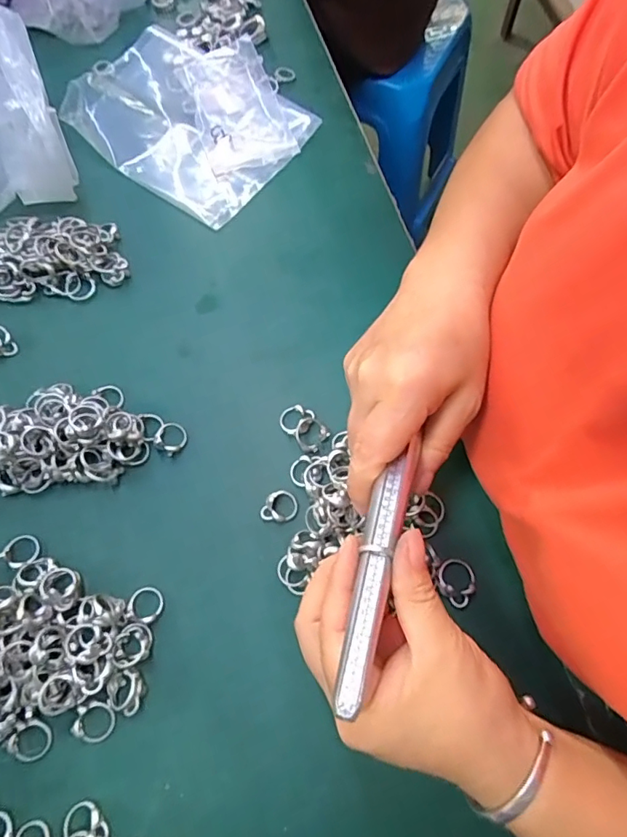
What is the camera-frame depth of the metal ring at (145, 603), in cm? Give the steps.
Edges: (148, 586), (148, 625)
Actual size across the view ~ 2.4 cm
Size in pixels = 625 - 586 = 39 px
Focal length ~ 510 px
Distance from the camera = focal length * actual size / size in pixels = 510 * 2.4 / 39 = 31.4 cm
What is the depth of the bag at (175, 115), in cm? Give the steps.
Edges: (96, 64), (239, 211)
Actual size across the view ~ 19.2 cm
Size in pixels = sqrt((239 - 96)**2 + (211 - 64)**2) = 205 px
Distance from the camera = focal length * actual size / size in pixels = 510 * 19.2 / 205 = 47.8 cm
